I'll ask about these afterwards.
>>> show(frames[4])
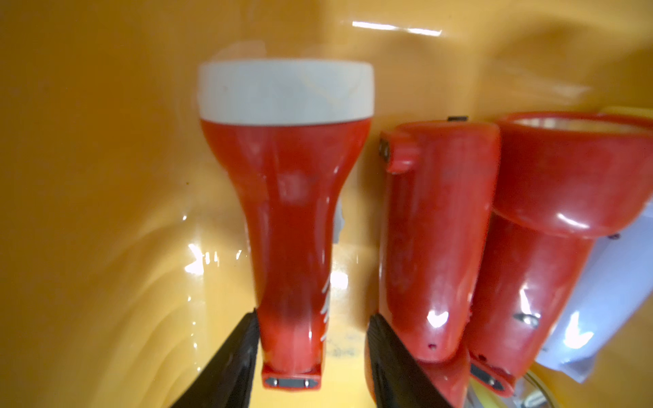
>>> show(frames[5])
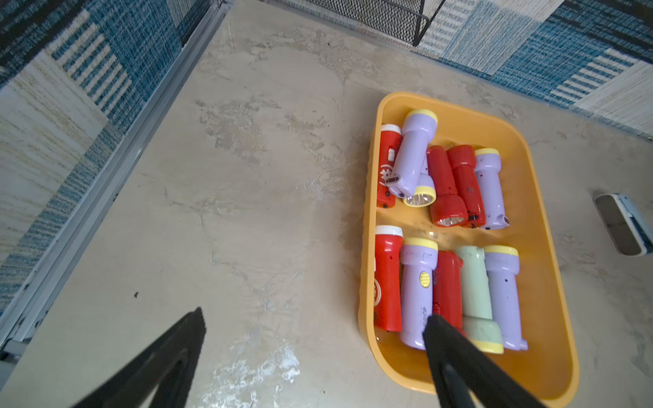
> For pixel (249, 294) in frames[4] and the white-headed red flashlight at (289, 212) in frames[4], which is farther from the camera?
From the camera's viewpoint, the farther of pixel (249, 294) in frames[4] and the white-headed red flashlight at (289, 212) in frames[4] is pixel (249, 294) in frames[4].
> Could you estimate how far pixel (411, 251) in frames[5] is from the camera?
The camera sees pixel (411, 251) in frames[5] at a depth of 288 mm.
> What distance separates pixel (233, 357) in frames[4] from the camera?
As far as I can tell, pixel (233, 357) in frames[4] is 70 mm from the camera.
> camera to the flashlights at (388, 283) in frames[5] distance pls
The distance between the lens and the flashlights at (388, 283) in frames[5] is 275 mm.
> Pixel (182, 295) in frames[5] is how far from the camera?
The photo places pixel (182, 295) in frames[5] at a depth of 268 mm.
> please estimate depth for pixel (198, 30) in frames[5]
Relative to the camera, pixel (198, 30) in frames[5] sits at a depth of 425 mm.
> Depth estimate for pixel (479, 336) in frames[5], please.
The range from the camera to pixel (479, 336) in frames[5] is 273 mm.
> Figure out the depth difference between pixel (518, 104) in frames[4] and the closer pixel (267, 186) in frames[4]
Pixel (518, 104) in frames[4] is more remote from the camera than pixel (267, 186) in frames[4] by 28 mm.
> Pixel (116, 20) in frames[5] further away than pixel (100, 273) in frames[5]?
Yes
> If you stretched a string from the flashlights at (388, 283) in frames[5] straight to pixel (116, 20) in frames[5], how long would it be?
Going straight from the flashlights at (388, 283) in frames[5] to pixel (116, 20) in frames[5] covers 475 mm.
